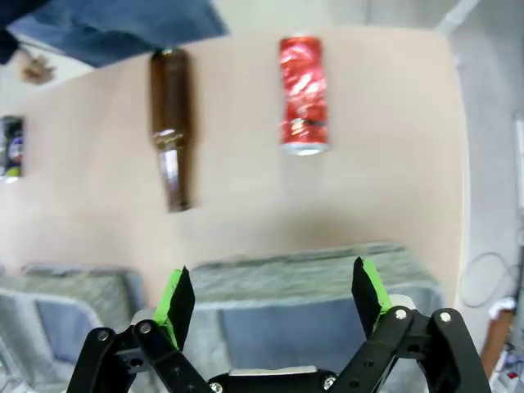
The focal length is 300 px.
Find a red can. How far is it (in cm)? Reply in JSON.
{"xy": [304, 128], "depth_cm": 29.4}
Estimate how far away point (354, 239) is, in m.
0.322
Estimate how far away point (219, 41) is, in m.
0.329
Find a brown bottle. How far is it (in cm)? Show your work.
Pixel: (172, 130)
Opposite edges: (151, 130), (191, 129)
Apparent span = sqrt((191 - 151)**2 + (130 - 129)**2) = 40 px
Actual span ~ 4.5 cm
Distance from the camera = focal length * actual span / apparent span = 300 * 4.5 / 40 = 33.8 cm
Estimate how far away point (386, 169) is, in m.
0.316
